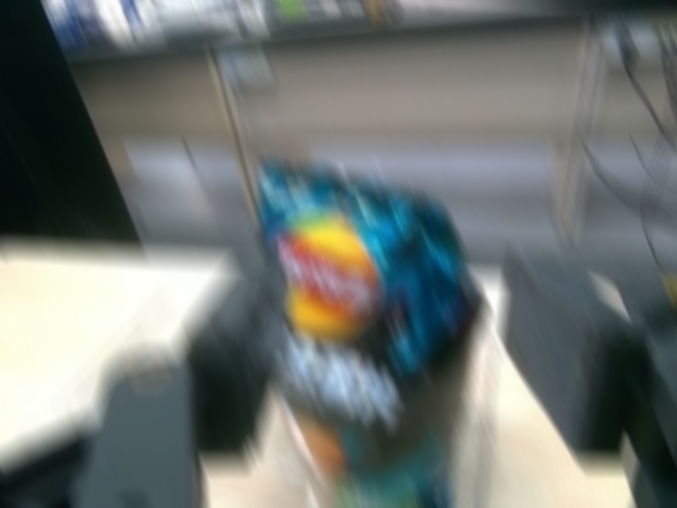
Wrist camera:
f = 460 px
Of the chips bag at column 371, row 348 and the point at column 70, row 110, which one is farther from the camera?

point at column 70, row 110

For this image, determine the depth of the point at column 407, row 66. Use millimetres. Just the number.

1395

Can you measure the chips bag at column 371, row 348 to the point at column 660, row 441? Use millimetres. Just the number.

154

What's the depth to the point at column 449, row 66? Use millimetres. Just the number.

1364

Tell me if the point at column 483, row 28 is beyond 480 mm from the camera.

Yes

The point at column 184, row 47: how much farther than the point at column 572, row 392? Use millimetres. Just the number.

1009

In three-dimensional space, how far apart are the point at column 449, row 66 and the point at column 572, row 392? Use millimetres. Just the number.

1444

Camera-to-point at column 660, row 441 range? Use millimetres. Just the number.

63

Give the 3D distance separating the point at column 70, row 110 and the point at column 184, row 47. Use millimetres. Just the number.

453

